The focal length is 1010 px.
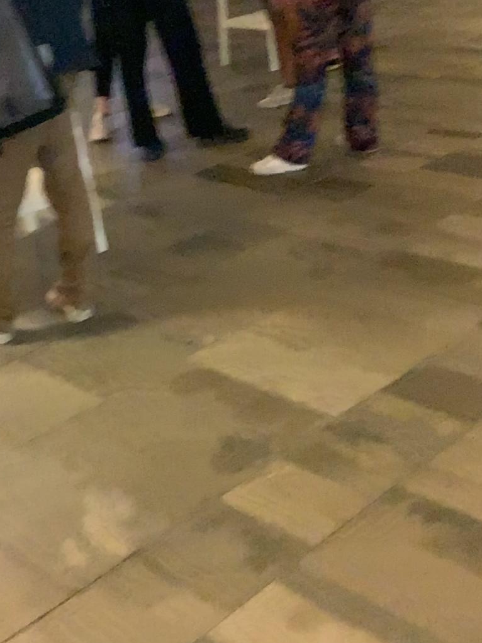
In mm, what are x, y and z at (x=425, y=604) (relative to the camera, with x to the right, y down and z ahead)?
(365, 560, 1985)

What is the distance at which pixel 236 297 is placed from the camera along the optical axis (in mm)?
3409

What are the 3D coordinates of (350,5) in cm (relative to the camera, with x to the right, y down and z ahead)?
(48, -138, 442)

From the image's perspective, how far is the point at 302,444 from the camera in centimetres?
255

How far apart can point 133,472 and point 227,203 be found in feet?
6.50

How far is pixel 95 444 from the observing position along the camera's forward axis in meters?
2.65

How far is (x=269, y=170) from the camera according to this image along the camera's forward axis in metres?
4.47

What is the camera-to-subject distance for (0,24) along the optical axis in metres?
2.78

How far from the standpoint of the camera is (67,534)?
2.32 metres

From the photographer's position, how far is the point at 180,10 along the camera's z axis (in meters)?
4.84

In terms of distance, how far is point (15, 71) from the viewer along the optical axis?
280 centimetres

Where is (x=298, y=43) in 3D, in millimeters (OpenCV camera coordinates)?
(255, -1237, 4486)

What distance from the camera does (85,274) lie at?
3.54 meters

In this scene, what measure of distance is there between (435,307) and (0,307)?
1.39 metres

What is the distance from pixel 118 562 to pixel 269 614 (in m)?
0.38
